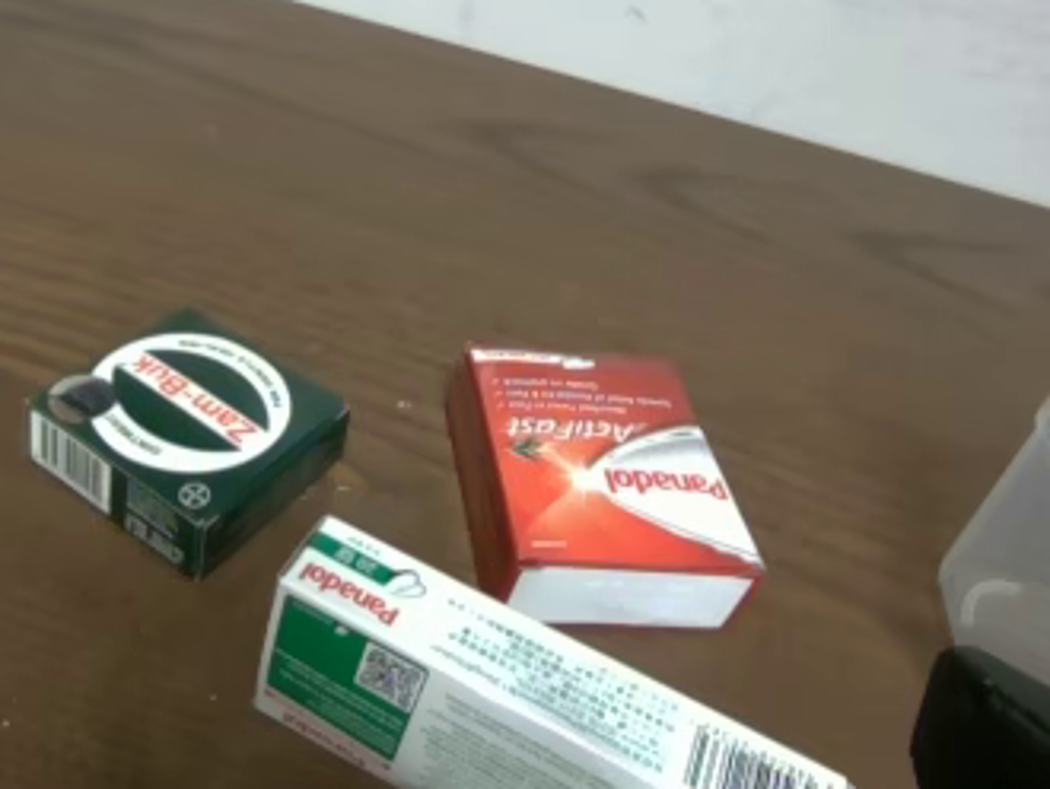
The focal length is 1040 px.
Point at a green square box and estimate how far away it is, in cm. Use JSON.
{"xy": [186, 434], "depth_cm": 27.9}
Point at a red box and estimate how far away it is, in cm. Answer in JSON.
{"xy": [609, 532], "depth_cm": 27.7}
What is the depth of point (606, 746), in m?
0.20
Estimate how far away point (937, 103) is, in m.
0.56
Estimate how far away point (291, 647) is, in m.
0.23
